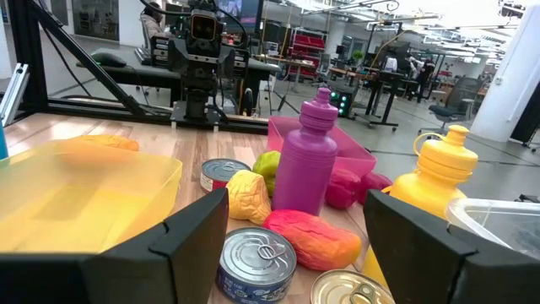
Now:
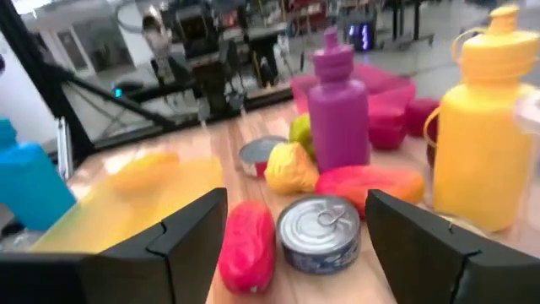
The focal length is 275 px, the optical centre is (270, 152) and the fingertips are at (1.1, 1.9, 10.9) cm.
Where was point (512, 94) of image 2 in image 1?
[449, 194]
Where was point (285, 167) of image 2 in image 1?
[242, 193]
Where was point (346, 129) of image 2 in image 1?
[309, 177]
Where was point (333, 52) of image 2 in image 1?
[322, 107]
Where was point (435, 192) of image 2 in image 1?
[367, 259]
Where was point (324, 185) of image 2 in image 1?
[273, 221]
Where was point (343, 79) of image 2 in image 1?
[320, 134]
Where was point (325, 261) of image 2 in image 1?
[253, 293]
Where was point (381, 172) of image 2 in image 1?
[328, 226]
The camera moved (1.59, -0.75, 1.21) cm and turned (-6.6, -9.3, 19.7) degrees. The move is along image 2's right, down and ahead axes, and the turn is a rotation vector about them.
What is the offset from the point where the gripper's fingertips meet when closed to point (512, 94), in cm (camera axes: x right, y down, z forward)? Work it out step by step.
Match in image 1: (449, 194)
Lens distortion: small
Corrected for the turn = (449, 194) rotated by (6.6, 9.3, -19.7) degrees = (519, 87)
Disparity in x = 519 - 512 = 7 px, too small to triangulate
Estimated depth ≈ 20.8 cm
Right of the camera ≈ 18.6 cm
Down from the camera ≈ -4.5 cm
From the fingertips = (right, down, depth) - fingertips = (18.6, -4.5, 20.8) - (1.1, 1.9, 10.9) = (17.5, -6.4, 9.9) cm
If I closed now, would that point be between the fingertips? no
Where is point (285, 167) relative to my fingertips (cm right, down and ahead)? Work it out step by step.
Match in image 1: (242, 193)
Lens distortion: small
Corrected for the turn = (242, 193) rotated by (6.6, 9.3, -19.7) degrees = (296, 161)
Disparity in x = 296 - 285 = 11 px
Pixels from centre = 296 - 270 = 26 px
Depth = (focal length * move right - pixels from centre * move ahead) / disparity = (275 * 1.59 - 26 * 1.21) / 11 = (437.25 - 31.46) / 11 = 405.79 / 11 = 36.9 cm
Right of the camera = (x - centre x) * depth / focal length = (285 - 270) * 36.9 / 275 = 2.0 cm
Down from the camera = (y - centre y) * depth / focal length = (167 - 152) * 36.9 / 275 = 2.0 cm
From the fingertips = (right, down, depth) - fingertips = (2.0, 2.0, 36.9) - (1.1, 1.9, 10.9) = (0.9, 0.1, 26.0) cm
If I closed now, would that point be between the fingertips? no
